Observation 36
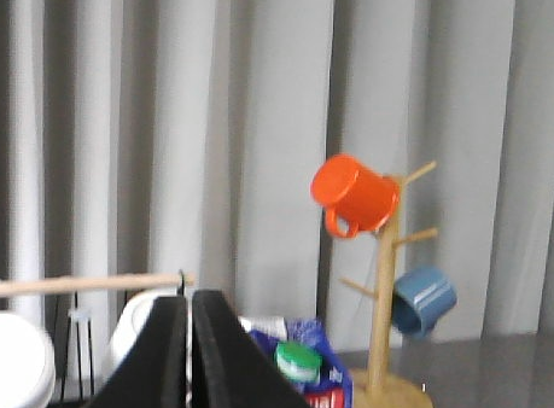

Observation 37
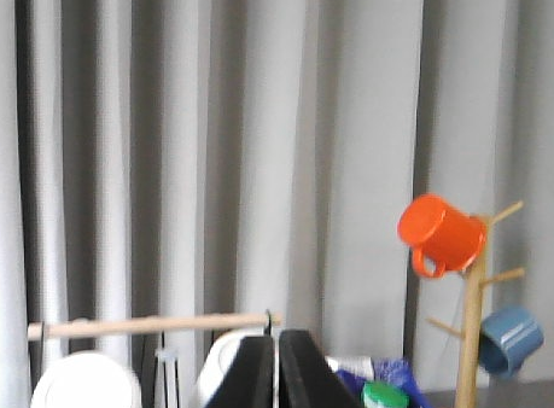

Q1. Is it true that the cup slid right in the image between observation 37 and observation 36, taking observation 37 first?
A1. No.

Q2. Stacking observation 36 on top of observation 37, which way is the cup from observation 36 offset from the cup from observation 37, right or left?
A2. Left.

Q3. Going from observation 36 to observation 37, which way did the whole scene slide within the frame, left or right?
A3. Right.

